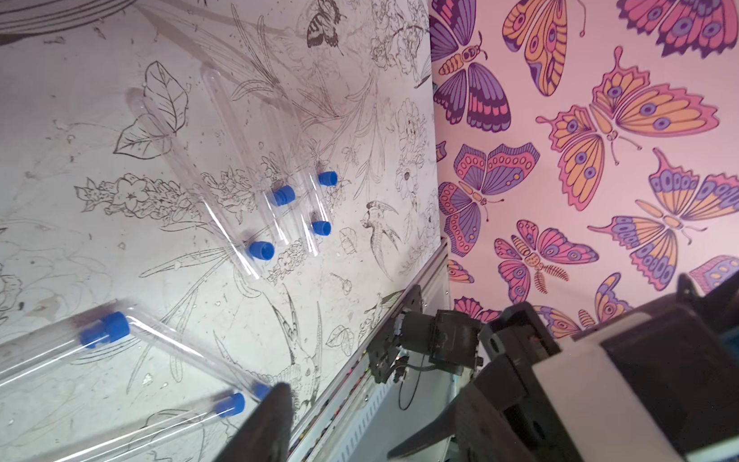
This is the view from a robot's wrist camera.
### How far from the camera would you say the point at x=655, y=246 is, in cm? Format: JSON
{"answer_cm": 56.8}

### How far from the camera would you say the point at x=665, y=71 is, in cm? Format: JSON
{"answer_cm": 48.5}

### How far from the camera would you say the point at x=617, y=290 is, in cm? Format: JSON
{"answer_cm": 62.7}

### How far from the camera would you say the point at x=97, y=274 is, in cm? Format: JSON
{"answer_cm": 18.9}

### How far from the camera would you say the point at x=385, y=100 is, in cm? Format: JSON
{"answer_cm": 47.7}

### How far from the camera would you say the point at x=176, y=8 is, in cm? Format: JSON
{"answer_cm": 21.7}

### Depth to the point at x=501, y=405, please. (in cm) Format: JSON
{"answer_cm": 15.2}

